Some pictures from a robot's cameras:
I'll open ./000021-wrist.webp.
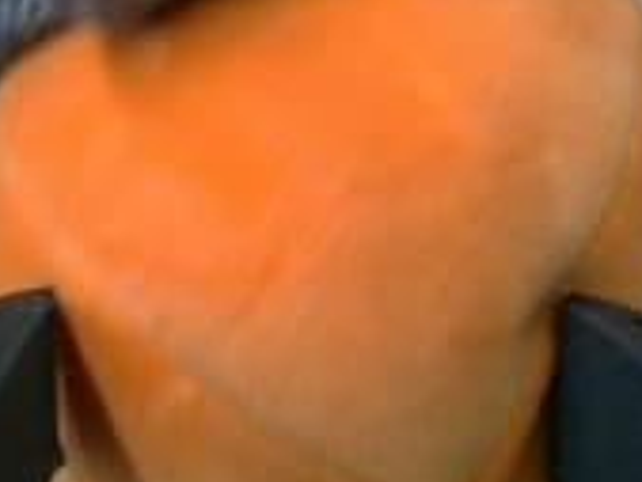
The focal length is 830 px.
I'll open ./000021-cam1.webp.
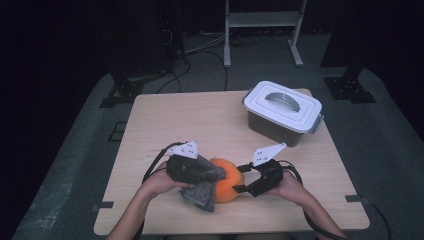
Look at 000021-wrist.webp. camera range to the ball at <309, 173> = 0.085 metres
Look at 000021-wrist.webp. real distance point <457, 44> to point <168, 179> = 0.033 metres
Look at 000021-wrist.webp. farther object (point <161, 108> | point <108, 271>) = point <161, 108>
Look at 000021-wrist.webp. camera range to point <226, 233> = 0.084 metres
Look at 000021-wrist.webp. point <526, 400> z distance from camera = 0.093 metres
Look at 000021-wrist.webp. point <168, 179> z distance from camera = 0.087 metres
